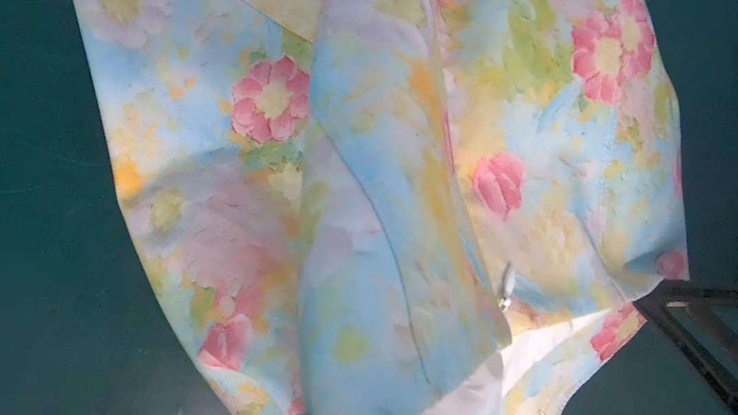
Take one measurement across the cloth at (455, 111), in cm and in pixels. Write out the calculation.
True size ≈ 30.1 cm
Edges: (126, 218), (656, 47)
Size in pixels = √((656 − 126)² + (218 − 47)²) = 557 px
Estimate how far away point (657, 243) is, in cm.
25.5
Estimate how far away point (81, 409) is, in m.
0.247
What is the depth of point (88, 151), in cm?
25.7
